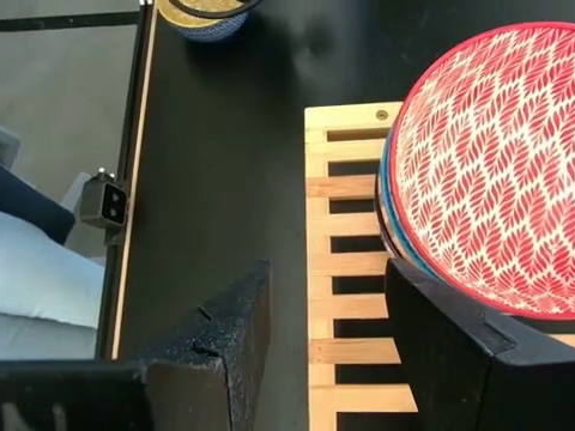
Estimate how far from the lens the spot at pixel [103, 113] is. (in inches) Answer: 55.1 inches
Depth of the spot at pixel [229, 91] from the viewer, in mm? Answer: 490 millimetres
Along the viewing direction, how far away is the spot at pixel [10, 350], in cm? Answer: 70.5 centimetres
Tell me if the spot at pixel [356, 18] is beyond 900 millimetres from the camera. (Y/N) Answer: N
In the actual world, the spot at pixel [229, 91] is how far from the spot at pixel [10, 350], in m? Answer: 0.615 metres
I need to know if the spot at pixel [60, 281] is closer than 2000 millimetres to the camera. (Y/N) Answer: Y
